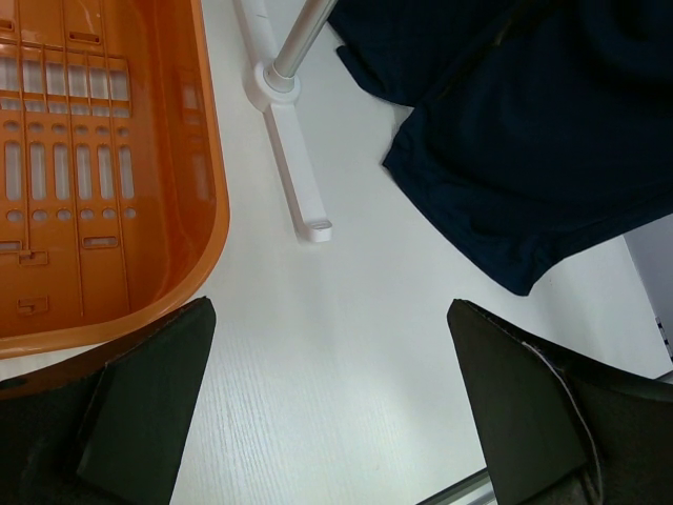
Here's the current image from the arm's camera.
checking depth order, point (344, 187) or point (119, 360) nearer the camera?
Point (119, 360).
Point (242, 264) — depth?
Around 0.401 m.
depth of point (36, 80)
Around 0.346 m.
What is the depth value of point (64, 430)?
Around 0.068 m.
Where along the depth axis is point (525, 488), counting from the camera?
Around 0.092 m.
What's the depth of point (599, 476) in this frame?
Around 0.068 m.
